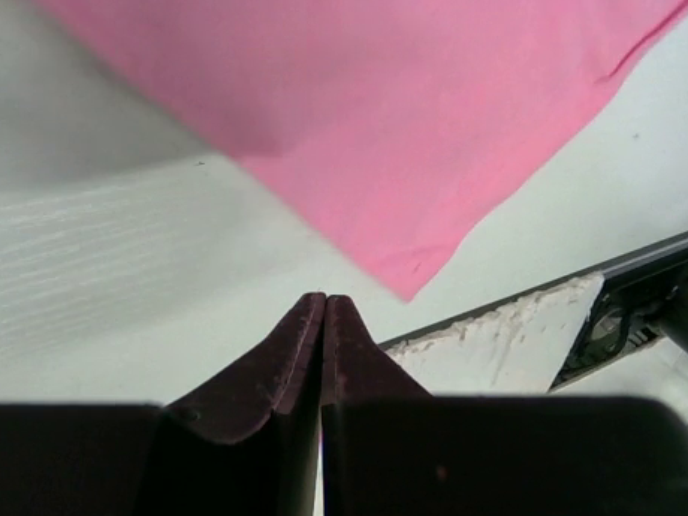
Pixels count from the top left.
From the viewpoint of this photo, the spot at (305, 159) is twenty centimetres away.
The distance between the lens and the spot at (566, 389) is forty-seven centimetres.
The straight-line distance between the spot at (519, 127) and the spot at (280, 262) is twelve centimetres.
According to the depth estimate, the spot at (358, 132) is twenty centimetres from the camera.
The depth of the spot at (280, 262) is twenty-two centimetres.
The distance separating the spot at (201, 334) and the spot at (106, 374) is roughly four centimetres.
